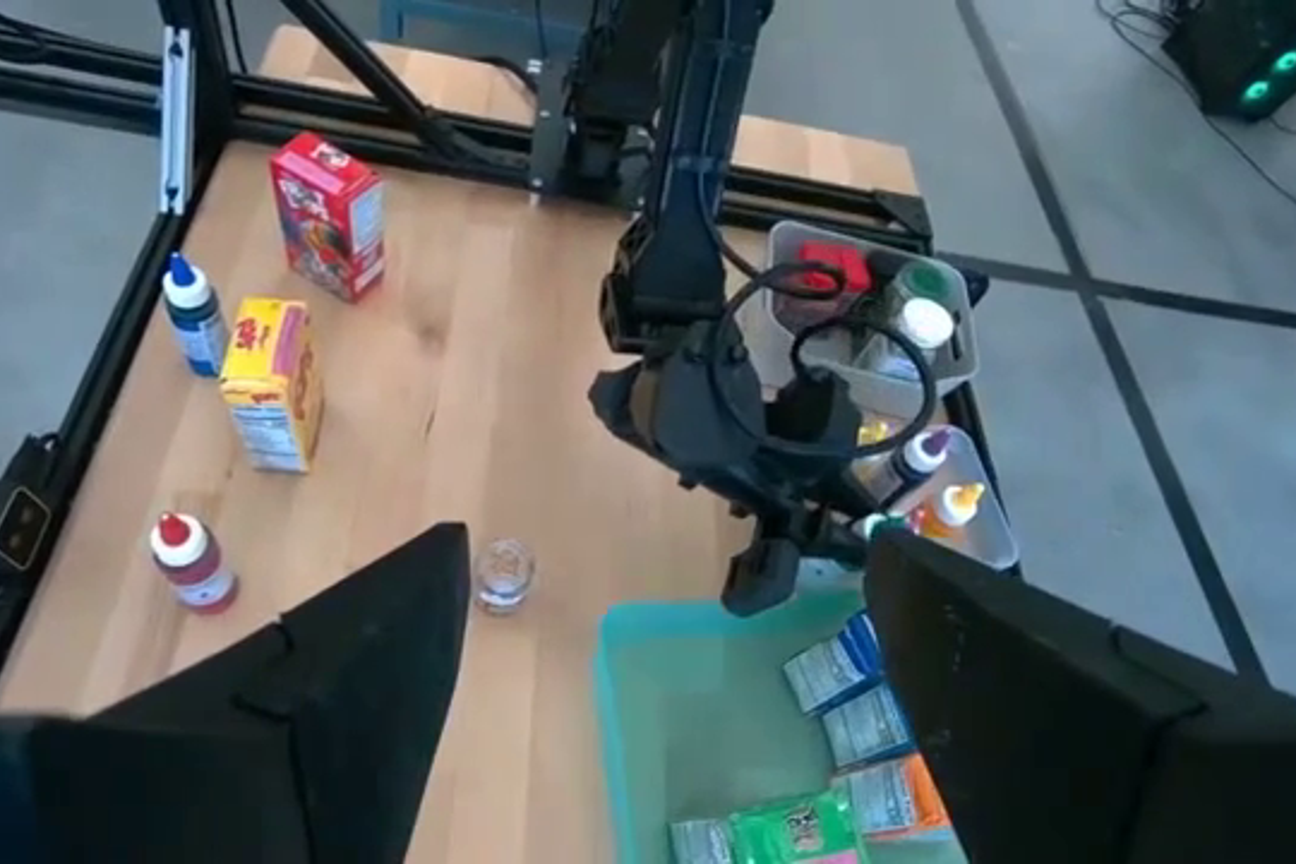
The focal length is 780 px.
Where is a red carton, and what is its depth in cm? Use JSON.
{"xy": [327, 183], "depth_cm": 57.6}
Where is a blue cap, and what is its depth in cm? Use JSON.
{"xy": [183, 274], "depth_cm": 53.3}
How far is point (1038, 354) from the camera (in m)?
2.059
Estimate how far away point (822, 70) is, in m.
2.554
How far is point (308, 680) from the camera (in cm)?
6.4
